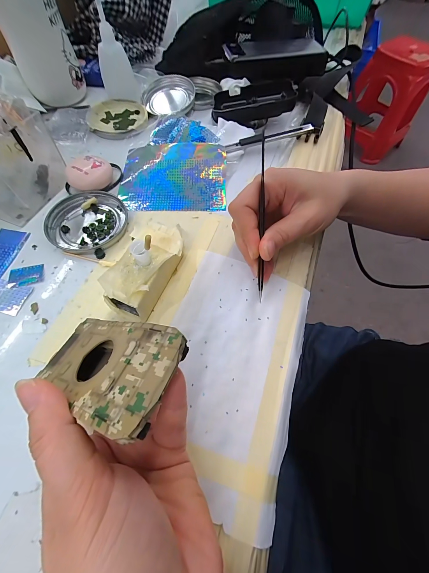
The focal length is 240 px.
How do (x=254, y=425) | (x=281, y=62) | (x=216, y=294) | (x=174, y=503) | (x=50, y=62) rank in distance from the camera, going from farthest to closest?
(x=281, y=62)
(x=50, y=62)
(x=216, y=294)
(x=254, y=425)
(x=174, y=503)

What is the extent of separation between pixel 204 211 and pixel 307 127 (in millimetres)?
185

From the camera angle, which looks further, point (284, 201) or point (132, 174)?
point (132, 174)

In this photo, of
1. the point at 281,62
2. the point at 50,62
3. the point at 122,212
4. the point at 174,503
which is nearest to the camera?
the point at 174,503

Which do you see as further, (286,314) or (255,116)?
(255,116)

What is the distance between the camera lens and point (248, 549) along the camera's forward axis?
0.471 ft

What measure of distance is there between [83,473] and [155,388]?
0.135 ft

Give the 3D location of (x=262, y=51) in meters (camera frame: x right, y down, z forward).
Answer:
(0.069, -0.337, 0.349)

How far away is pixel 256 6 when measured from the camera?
402 mm

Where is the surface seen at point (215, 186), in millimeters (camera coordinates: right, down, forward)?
(1, -116, 283)

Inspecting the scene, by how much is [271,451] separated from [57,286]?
222mm

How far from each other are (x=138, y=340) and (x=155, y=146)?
0.278 meters

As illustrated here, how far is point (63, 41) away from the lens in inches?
12.09

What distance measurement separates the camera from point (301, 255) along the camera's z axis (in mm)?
245

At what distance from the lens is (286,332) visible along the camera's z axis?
0.674 ft

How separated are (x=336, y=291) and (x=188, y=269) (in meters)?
1.006

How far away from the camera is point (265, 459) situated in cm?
16.5

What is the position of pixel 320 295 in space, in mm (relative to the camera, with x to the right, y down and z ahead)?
(468, 40, 1074)

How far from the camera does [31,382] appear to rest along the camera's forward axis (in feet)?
0.356

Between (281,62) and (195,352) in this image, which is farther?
(281,62)

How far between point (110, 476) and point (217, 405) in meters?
0.094

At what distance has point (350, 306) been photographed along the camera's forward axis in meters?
1.062

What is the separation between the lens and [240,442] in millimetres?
169
